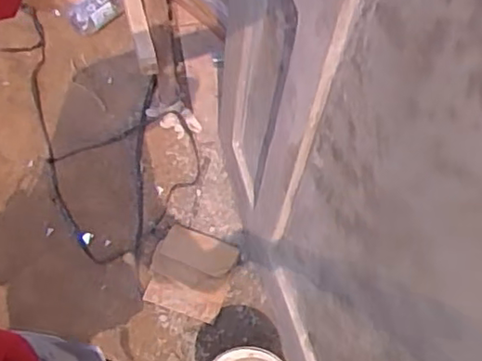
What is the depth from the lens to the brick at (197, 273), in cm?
132.7
